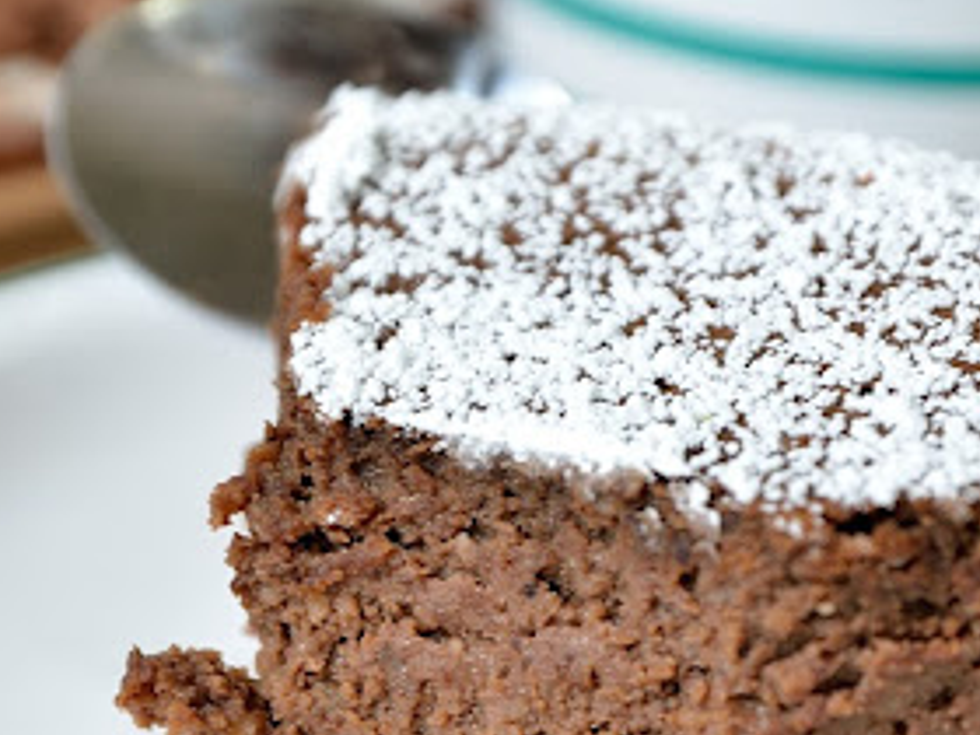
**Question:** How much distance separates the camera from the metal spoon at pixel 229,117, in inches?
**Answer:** approximately 15.6 in

